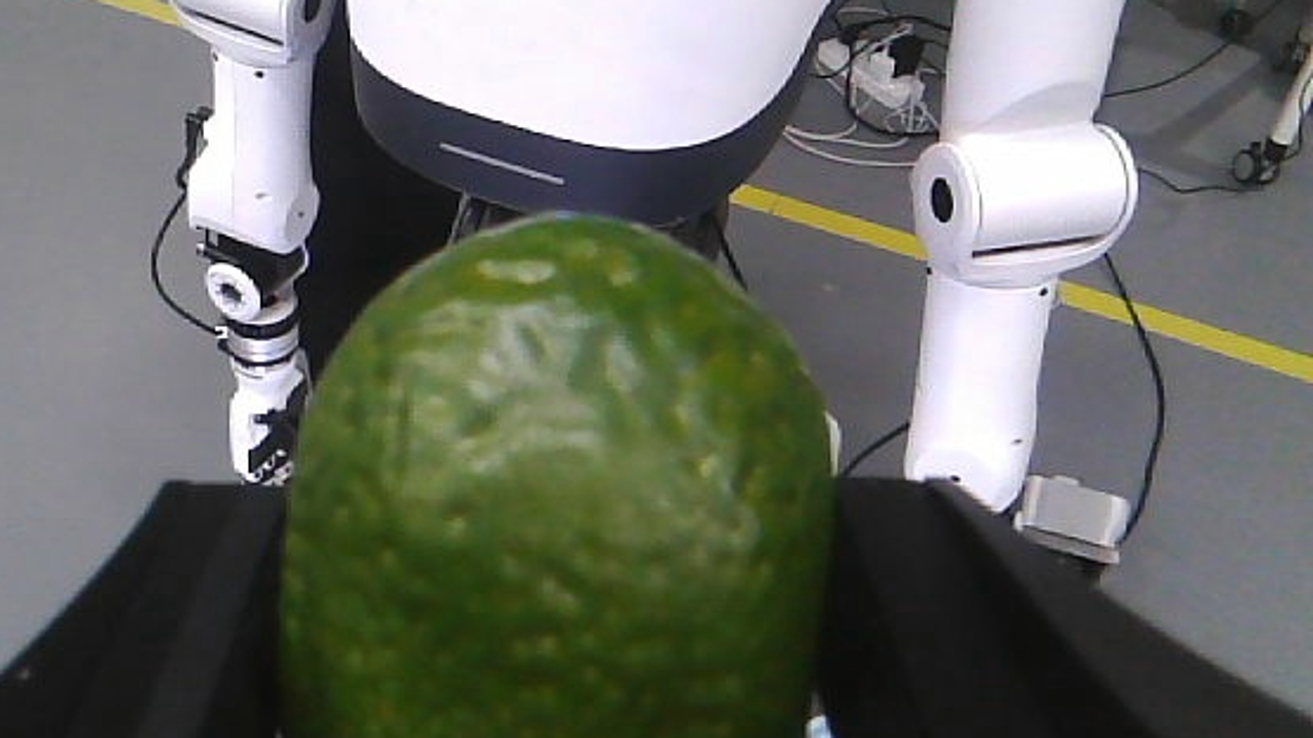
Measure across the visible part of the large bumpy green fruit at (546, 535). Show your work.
Physical size: about 4.9 cm
Edge pixels: (285, 535), (829, 535)
Apparent size = 829 - 285 = 544 px
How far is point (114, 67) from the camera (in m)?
2.19
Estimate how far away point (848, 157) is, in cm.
210.0
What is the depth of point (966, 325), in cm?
67.5
